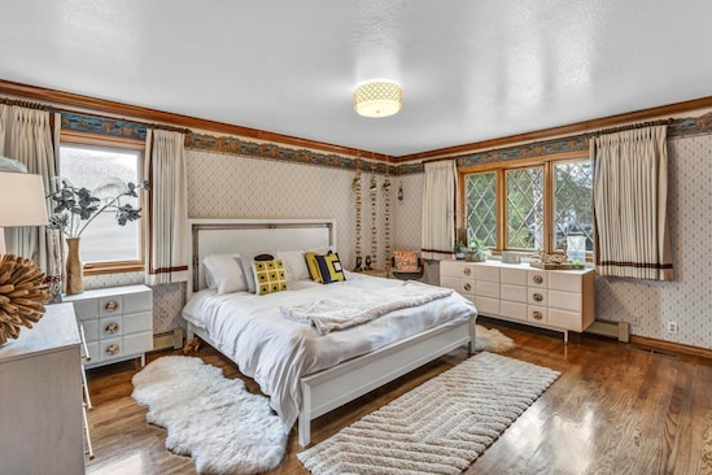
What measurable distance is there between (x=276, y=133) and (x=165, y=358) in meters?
2.83

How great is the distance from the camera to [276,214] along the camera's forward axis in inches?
178

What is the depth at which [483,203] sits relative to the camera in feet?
16.9

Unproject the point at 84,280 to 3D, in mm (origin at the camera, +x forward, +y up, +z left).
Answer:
(3114, -397, 2506)

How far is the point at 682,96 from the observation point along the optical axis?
3252 millimetres

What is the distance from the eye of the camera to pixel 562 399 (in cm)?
278

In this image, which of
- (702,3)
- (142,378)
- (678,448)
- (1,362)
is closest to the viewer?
(1,362)

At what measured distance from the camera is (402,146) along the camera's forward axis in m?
5.13

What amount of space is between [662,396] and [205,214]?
443cm

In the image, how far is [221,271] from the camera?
3.52 m

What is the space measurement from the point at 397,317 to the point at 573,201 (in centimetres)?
292

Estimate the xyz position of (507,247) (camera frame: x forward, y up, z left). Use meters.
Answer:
(4.94, -0.13, -2.09)

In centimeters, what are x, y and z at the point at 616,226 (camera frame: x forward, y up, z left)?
(382, 13, -275)

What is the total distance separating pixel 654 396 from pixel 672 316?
130 centimetres

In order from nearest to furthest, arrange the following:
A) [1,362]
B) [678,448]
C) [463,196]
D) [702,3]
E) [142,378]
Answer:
[1,362] → [702,3] → [678,448] → [142,378] → [463,196]

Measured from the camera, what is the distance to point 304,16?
1.83 meters

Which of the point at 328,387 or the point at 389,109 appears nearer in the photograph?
the point at 328,387

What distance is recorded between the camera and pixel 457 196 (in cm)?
522

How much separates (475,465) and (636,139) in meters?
3.55

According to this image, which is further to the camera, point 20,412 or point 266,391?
point 266,391

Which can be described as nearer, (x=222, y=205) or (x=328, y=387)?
(x=328, y=387)

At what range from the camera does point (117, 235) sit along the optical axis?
3.37m

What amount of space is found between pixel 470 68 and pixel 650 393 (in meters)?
2.86
